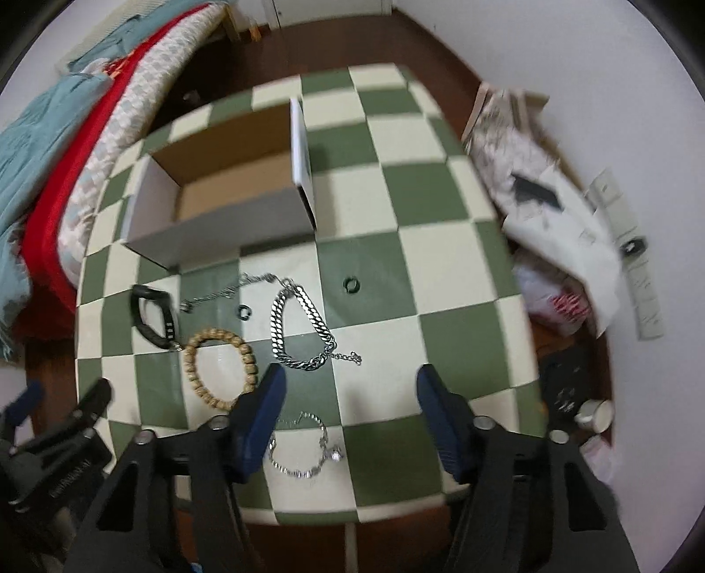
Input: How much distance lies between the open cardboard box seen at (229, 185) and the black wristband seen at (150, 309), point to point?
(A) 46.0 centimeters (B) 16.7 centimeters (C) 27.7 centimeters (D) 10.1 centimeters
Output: (B) 16.7 centimeters
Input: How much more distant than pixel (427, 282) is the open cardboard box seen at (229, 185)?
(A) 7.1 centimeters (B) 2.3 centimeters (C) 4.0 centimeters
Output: (C) 4.0 centimeters
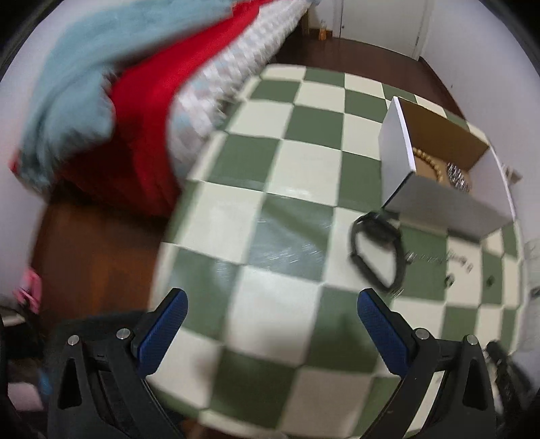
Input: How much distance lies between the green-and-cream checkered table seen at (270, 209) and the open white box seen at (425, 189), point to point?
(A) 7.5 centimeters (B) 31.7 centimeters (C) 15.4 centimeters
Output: (C) 15.4 centimeters
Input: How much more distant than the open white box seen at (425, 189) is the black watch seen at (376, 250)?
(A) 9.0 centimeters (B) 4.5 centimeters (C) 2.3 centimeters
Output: (B) 4.5 centimeters
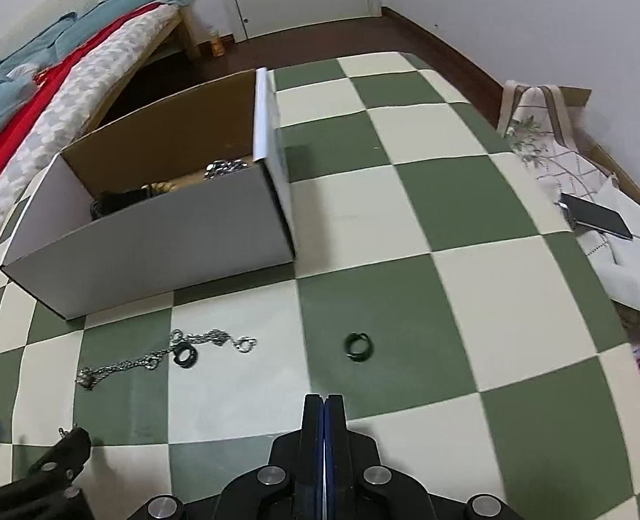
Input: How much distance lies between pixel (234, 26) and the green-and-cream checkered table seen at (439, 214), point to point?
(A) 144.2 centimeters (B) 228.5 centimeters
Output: (B) 228.5 centimeters
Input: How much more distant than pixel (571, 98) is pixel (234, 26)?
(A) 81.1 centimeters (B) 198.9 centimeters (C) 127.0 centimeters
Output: (C) 127.0 centimeters
